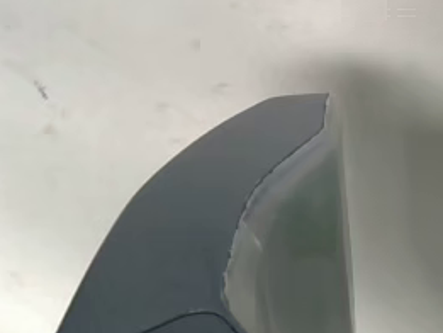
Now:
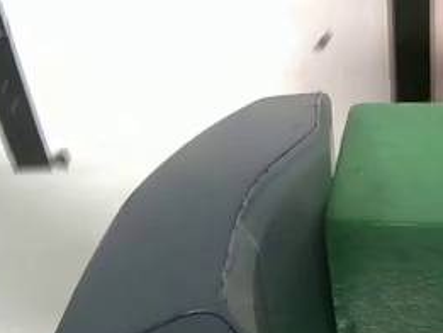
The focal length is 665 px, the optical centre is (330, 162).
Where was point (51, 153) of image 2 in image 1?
out of view
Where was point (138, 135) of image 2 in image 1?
out of view
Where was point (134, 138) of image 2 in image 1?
out of view
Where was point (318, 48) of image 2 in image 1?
out of view
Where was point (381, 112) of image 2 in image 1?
moved
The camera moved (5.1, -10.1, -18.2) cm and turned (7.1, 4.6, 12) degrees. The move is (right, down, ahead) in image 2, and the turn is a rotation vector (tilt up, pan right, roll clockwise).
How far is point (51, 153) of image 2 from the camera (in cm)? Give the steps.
In image 1: out of view, so can't triangulate
Estimated depth ≈ 32.5 cm
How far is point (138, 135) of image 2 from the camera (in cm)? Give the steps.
In image 1: out of view, so can't triangulate
Estimated depth ≈ 31.8 cm
